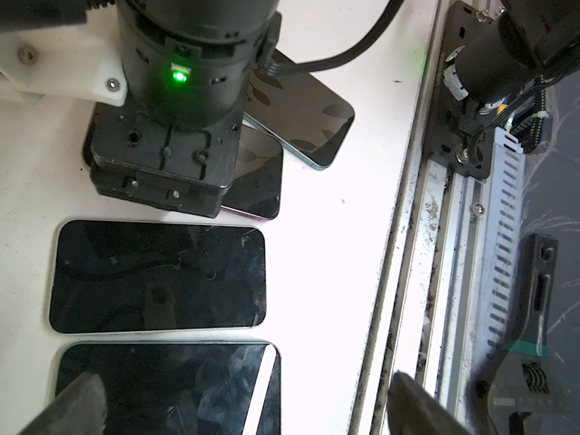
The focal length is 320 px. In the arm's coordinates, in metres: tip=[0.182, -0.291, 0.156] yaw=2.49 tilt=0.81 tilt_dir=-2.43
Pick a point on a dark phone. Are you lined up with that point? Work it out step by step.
Dark phone: at (191, 397)
Spot straight below the gripper: (202, 353)
Gap right in the image ≈ -0.006 m
Gap up in the image ≈ -0.025 m
Image right, in the arm's axes = (cos(yaw), sin(yaw)) = (cos(2.49), sin(2.49)) = (-0.795, 0.606)
Image up, in the arm's axes = (-sin(yaw), cos(yaw)) = (-0.606, -0.795)
Move = gap right × image right + gap up × image up = -0.006 × (-0.795, 0.606) + (-0.025) × (-0.606, -0.795) = (0.020, 0.016) m
Target = tip + move = (0.182, -0.291) + (0.020, 0.016) = (0.202, -0.275) m
Length of the move = √(0.020² + 0.016²) = 0.026 m
Lined up (within 0.02 m)? 0.026 ≥ 0.02, so no
